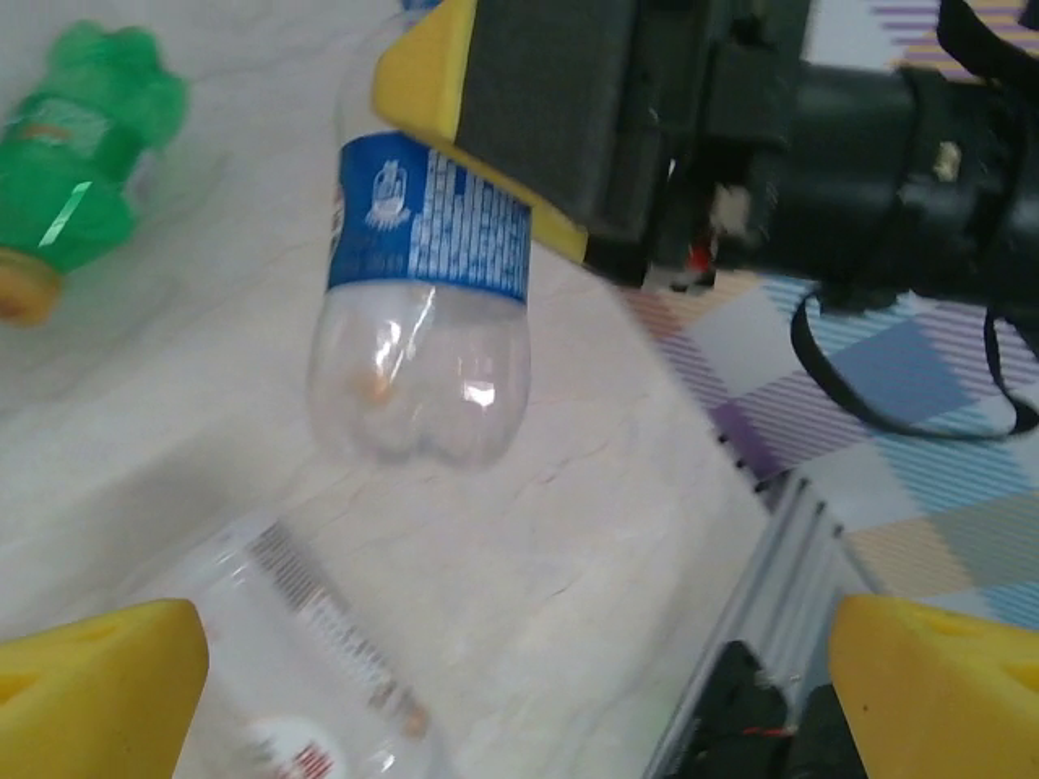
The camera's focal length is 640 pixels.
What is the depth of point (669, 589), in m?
0.46
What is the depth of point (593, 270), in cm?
21.8
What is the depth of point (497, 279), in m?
0.17
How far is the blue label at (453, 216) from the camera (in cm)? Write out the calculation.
Real size: about 5.1 cm
Endpoints: (341, 209), (529, 222)
Size in pixels = sqrt((529 - 341)^2 + (222 - 209)^2) = 188 px
Depth = focal length * real size / size in pixels = 640 * 5.1 / 188 = 17.4 cm
